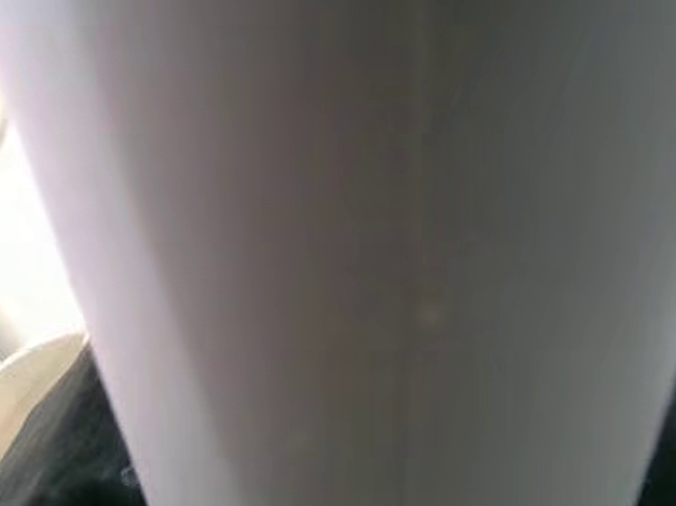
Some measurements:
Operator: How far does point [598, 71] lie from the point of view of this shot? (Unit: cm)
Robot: Around 4.4 centimetres.
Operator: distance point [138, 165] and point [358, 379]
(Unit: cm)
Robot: Straight line: 2.3 centimetres.
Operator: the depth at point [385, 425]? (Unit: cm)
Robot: It's 5.5 centimetres away.
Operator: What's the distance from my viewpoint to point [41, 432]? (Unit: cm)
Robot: 6.3 centimetres.
